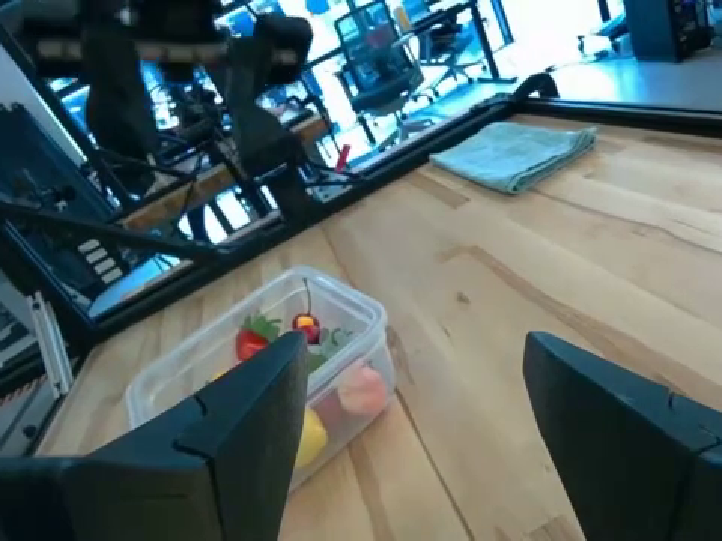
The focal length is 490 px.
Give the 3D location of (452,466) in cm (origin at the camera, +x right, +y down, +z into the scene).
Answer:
(5.1, 10.9, 27.0)

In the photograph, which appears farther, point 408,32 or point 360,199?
point 408,32

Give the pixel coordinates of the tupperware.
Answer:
(199, 373)

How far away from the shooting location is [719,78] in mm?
2497

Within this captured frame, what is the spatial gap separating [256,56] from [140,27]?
0.243ft

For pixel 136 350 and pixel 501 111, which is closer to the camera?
pixel 136 350

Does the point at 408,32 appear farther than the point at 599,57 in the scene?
No

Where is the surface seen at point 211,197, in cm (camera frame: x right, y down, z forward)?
(-50.9, -25.0, 170.0)

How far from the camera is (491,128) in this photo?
27.83 inches

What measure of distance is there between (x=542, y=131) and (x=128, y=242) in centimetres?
58.1

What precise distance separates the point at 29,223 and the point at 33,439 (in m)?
0.291

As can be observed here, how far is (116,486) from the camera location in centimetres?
4.0

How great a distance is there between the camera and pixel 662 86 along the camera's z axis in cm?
276.6

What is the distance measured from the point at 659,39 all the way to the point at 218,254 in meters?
3.400

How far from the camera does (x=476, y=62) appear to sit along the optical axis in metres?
3.661

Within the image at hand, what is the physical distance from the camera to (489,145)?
2.157ft

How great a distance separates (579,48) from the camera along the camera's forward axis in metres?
3.700

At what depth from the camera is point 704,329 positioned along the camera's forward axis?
0.876ft
